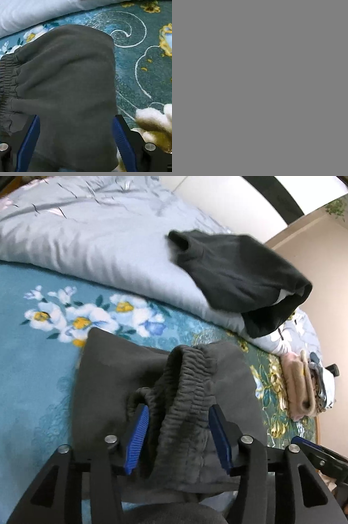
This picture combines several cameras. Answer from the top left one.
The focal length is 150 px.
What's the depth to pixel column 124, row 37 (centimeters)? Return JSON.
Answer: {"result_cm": 27.6}
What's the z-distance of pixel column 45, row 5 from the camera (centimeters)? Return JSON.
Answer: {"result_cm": 31.6}
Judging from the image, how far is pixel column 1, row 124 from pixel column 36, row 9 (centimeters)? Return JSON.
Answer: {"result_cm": 27.7}
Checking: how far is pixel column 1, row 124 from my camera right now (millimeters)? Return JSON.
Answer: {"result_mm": 189}
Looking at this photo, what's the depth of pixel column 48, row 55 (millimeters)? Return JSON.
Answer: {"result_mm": 195}
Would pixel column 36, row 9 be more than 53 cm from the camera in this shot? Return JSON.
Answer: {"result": false}
